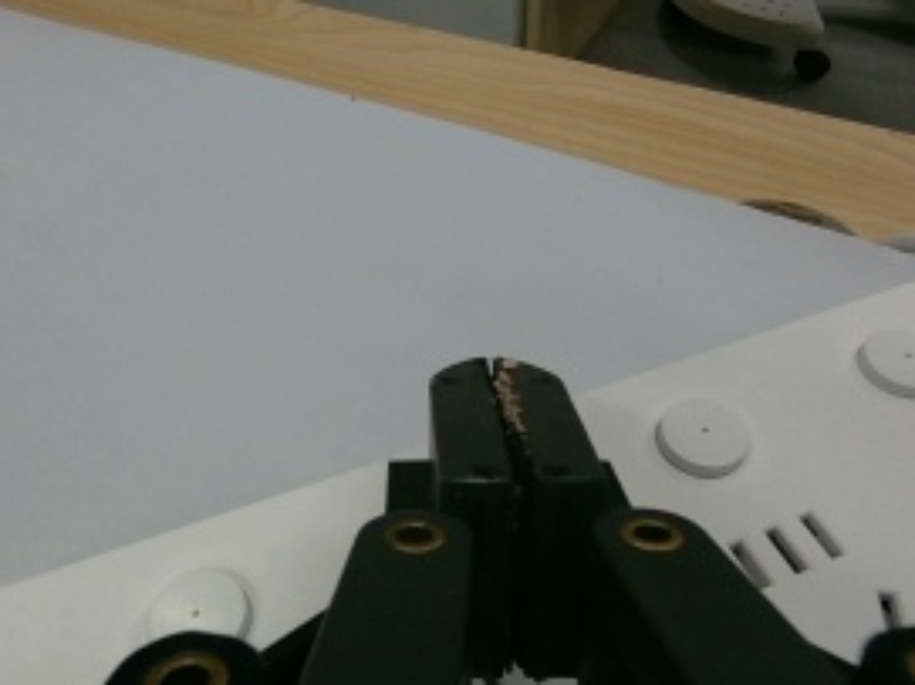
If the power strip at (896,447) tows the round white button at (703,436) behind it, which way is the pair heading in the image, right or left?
right
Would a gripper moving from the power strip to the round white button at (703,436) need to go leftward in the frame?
yes
